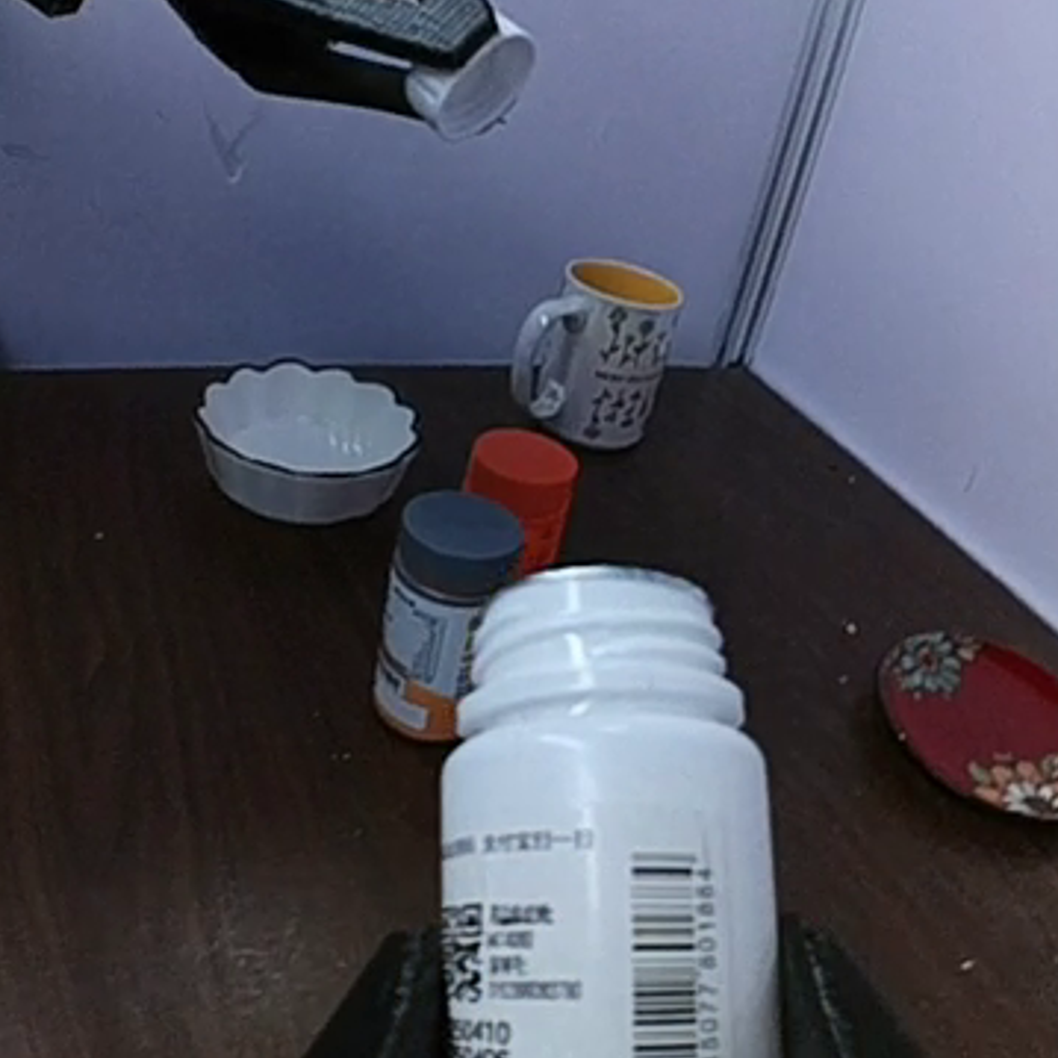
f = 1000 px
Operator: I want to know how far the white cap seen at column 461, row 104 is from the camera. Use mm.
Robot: 213 mm.
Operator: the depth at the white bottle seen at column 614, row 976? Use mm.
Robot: 72 mm.
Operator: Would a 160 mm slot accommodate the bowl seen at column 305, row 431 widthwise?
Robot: Yes.
